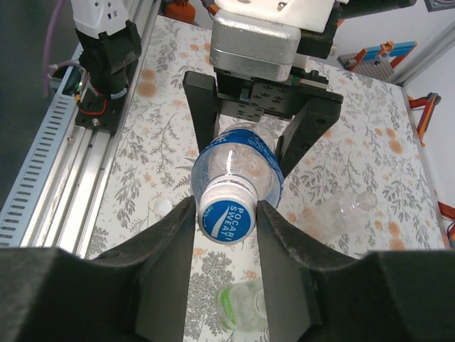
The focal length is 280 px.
From the camera's view, which of the two is not the rightmost: the green-tinted bottle at 245,310 or the loose white cap at 162,206?
The loose white cap
If this photo were flipped left to right, would the loose white cap at 162,206 appear to the left or right of the green-tinted bottle at 245,310?
Right
Advising a photographer using on-camera flash on two matching objects: which risks being underexposed, the loose white cap at 162,206 or the green-tinted bottle at 245,310?
The loose white cap
To bring the camera into contact with one of the green-tinted bottle at 245,310 or the loose white cap at 162,206, which needs more travel?
The loose white cap
